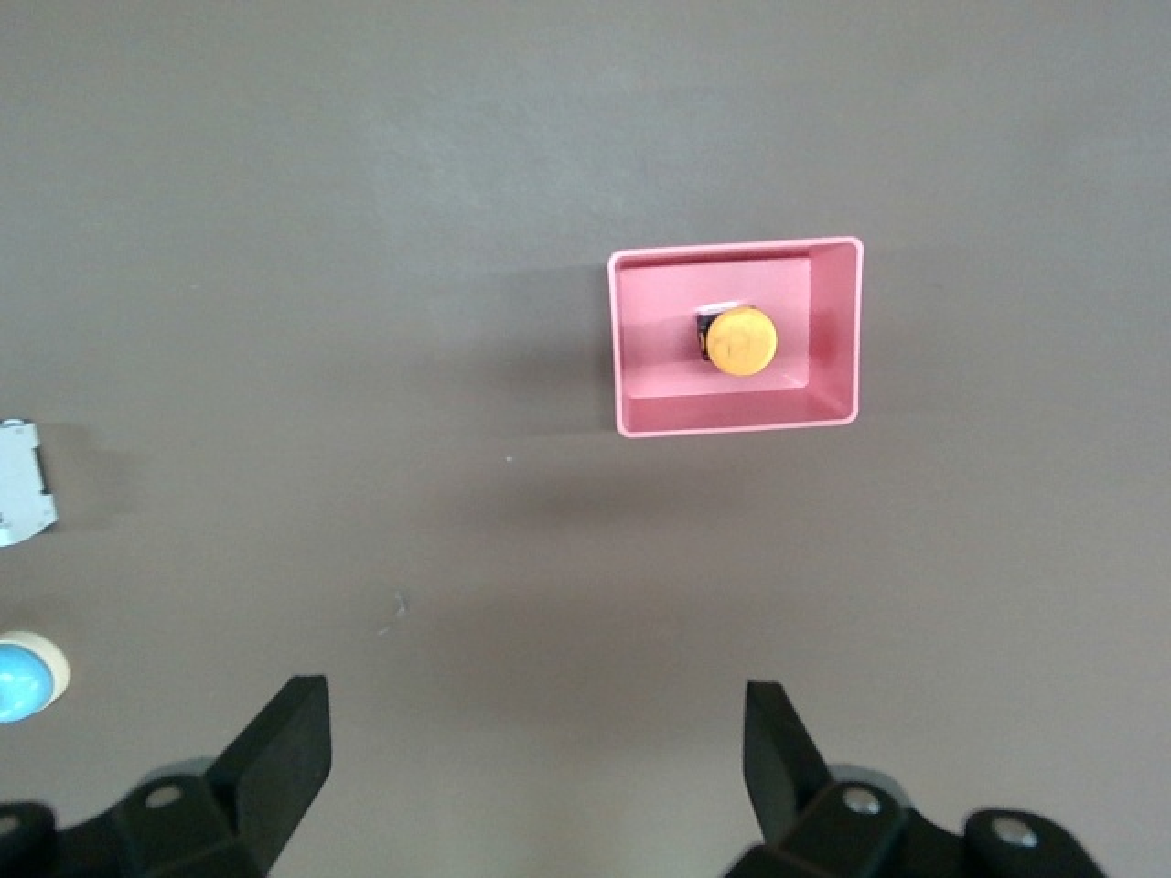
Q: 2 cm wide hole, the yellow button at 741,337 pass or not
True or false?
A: False
